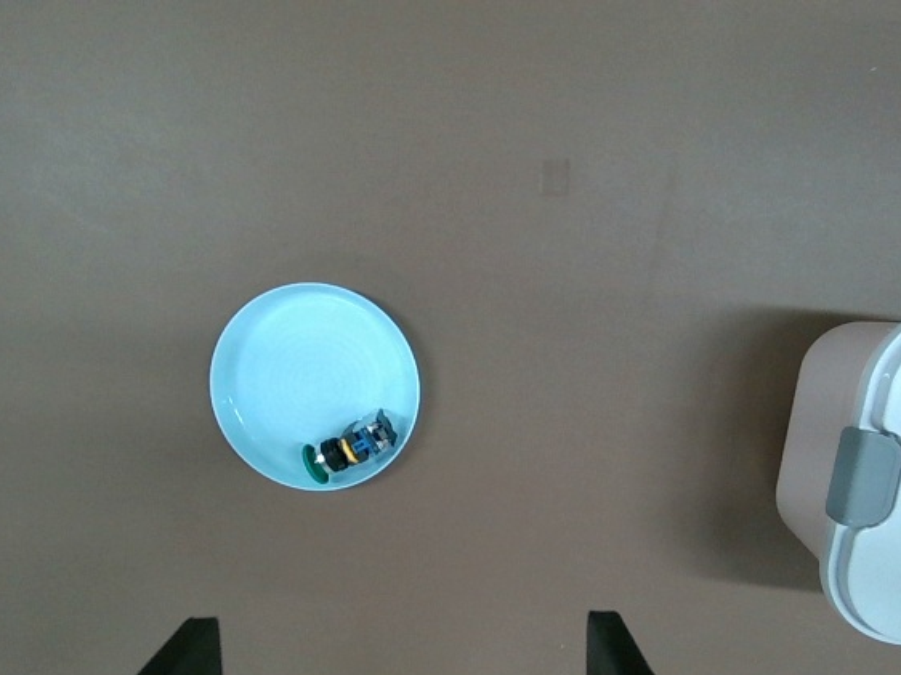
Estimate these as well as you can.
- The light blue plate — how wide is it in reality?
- 18.6 centimeters
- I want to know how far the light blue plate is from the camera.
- 55.3 centimeters
